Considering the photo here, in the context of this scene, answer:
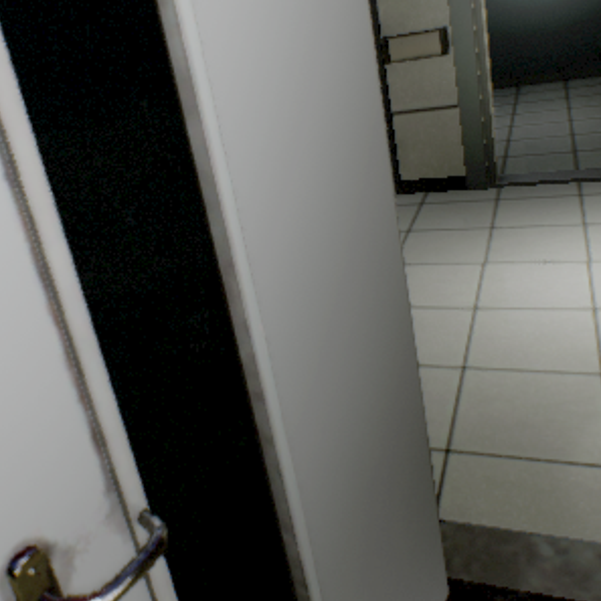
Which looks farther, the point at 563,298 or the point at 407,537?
the point at 563,298

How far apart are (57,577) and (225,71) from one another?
67 cm

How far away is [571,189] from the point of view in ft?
14.1

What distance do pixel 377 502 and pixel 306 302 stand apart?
53 cm

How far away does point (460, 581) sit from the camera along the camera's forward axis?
1871 millimetres

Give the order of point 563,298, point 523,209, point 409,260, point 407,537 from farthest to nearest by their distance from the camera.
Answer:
1. point 523,209
2. point 409,260
3. point 563,298
4. point 407,537

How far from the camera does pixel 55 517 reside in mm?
765

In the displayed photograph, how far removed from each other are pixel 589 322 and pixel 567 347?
0.22m

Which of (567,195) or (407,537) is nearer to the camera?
(407,537)

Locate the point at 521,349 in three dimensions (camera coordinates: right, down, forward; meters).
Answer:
(0.90, 0.18, 2.78)

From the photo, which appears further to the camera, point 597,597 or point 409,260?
point 409,260

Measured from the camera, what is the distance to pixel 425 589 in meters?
1.70

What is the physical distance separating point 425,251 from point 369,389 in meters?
2.57

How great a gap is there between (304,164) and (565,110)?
5.94 meters

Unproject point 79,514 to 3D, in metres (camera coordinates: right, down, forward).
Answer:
(-0.26, 0.25, 0.79)

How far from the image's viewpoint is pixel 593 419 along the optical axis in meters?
2.34

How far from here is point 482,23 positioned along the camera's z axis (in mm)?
4073

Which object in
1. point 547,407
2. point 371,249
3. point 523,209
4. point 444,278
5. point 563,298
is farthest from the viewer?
point 523,209

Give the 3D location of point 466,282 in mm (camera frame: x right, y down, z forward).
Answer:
(843, -116, 3386)

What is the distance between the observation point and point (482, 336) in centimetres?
291

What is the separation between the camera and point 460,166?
459 cm

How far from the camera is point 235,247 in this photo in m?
0.94

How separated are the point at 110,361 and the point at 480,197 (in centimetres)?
400
